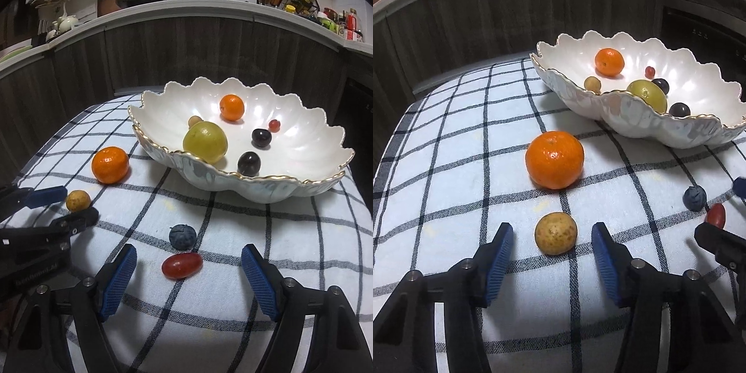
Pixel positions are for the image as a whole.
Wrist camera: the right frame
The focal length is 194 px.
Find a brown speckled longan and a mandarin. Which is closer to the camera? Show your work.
Brown speckled longan: at (555, 234), depth ~ 10.6 cm
Mandarin: at (554, 160), depth ~ 13.0 cm
Depths: 10.6 < 13.0
Closer to the camera: brown speckled longan
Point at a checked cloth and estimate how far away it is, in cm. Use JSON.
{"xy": [444, 184], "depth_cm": 15.8}
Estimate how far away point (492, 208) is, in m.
0.141
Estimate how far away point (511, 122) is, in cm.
20.9
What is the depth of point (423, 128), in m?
0.219
